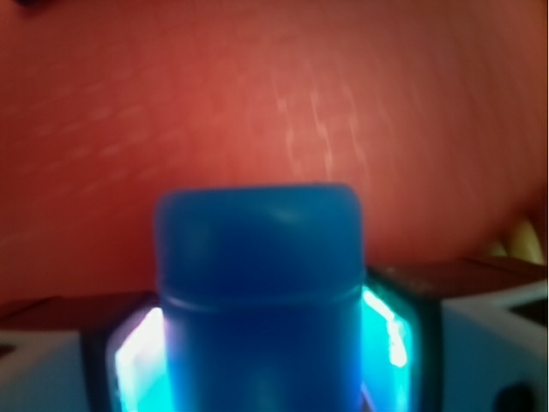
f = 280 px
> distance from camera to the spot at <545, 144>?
3.9 in
